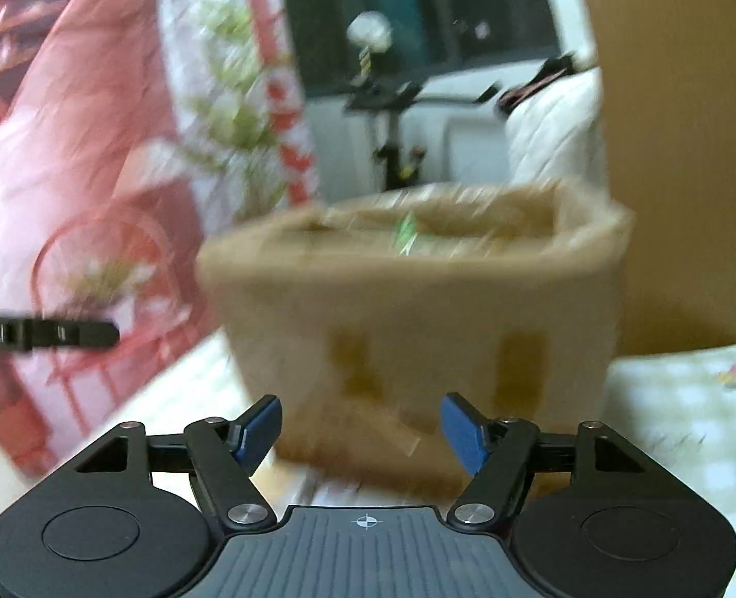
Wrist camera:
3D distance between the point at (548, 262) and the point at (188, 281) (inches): 38.0
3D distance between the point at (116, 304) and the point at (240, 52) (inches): 30.3
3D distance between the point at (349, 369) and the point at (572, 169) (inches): 24.3
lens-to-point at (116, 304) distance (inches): 32.8
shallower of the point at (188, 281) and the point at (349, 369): point at (349, 369)
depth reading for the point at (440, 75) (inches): 53.4
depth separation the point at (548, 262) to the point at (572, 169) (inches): 17.6
